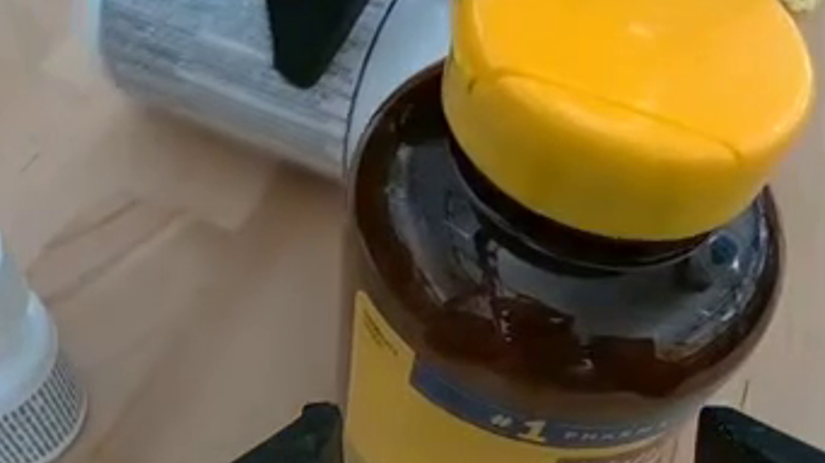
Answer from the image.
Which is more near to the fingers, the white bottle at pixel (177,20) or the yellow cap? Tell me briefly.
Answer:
The yellow cap is the closer one.
